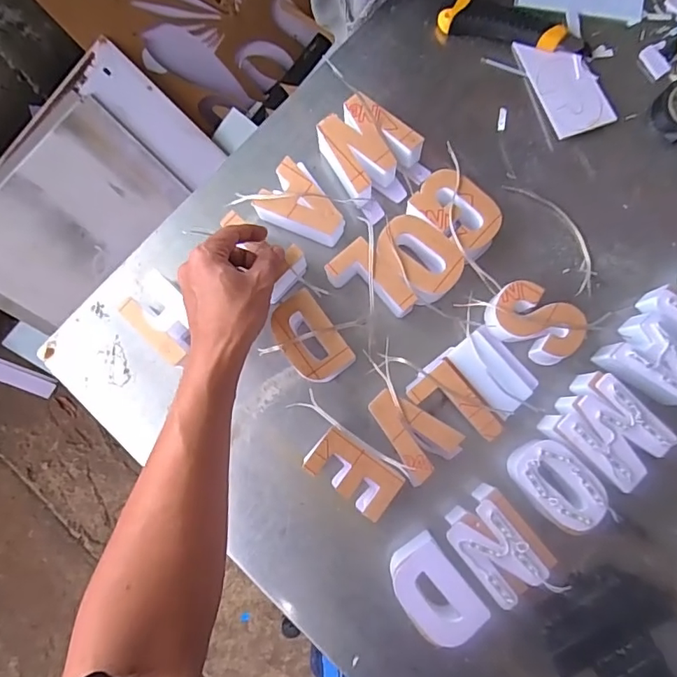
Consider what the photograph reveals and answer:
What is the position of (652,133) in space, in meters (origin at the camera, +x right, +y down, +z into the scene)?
(0.338, -0.221, 0.560)

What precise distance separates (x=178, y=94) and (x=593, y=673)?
131.9 centimetres

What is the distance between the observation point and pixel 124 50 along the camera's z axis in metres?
1.113

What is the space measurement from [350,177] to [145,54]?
89.6 cm

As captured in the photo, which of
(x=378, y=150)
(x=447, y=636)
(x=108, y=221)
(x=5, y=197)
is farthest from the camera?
(x=108, y=221)

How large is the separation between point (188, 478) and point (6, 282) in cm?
102.1

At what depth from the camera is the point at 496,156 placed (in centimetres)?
56.1

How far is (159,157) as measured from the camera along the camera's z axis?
1.213 metres

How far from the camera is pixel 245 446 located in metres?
0.519

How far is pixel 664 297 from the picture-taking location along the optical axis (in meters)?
0.482

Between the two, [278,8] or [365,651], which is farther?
[278,8]

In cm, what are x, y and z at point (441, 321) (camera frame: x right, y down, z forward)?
(10.3, -1.7, 51.7)

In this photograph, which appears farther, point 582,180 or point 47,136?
point 47,136

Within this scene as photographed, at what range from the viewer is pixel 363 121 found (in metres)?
0.516

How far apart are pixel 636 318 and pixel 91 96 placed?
3.647 feet

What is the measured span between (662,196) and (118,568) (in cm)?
60.7

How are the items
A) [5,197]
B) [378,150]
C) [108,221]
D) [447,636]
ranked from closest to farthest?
[447,636], [378,150], [5,197], [108,221]

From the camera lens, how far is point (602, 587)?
479 mm

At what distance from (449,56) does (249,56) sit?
2.982 ft

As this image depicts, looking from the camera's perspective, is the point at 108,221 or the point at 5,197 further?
the point at 108,221

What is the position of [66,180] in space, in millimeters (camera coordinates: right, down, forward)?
(-586, -339, 1117)

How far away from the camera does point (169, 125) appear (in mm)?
1193

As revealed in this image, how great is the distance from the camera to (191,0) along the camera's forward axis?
116.9 centimetres
